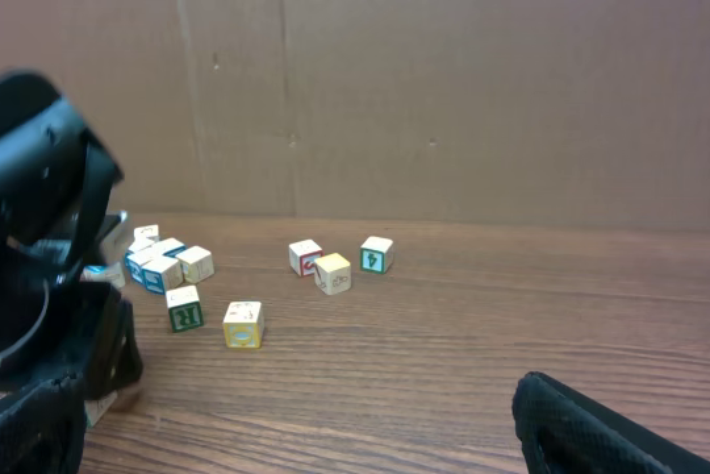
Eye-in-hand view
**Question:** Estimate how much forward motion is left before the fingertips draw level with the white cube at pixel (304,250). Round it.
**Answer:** That'd be 0.36 m.

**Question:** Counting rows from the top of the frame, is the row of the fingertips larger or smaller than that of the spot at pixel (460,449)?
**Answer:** The row number is smaller for the fingertips.

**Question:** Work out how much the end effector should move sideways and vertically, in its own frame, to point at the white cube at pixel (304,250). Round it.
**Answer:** Shift 0.01 m to the left and 0.14 m down.

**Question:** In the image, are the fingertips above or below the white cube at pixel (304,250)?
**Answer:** The fingertips appear below the white cube at pixel (304,250) in the image.

